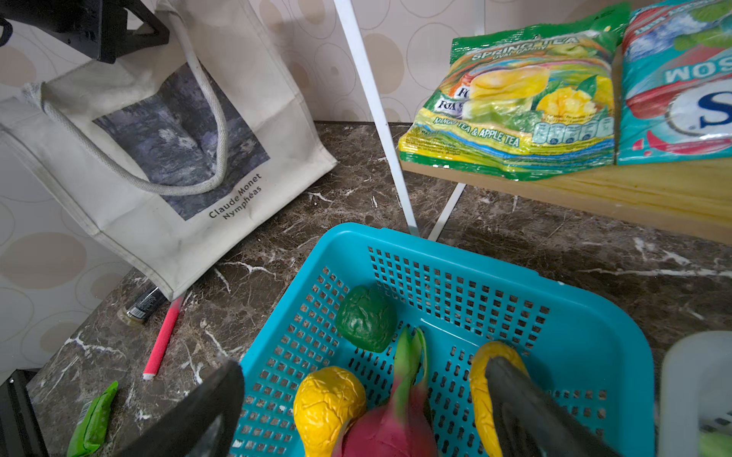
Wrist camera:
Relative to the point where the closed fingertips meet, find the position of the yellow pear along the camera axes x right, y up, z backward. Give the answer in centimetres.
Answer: (-3.2, -9.4, -13.4)
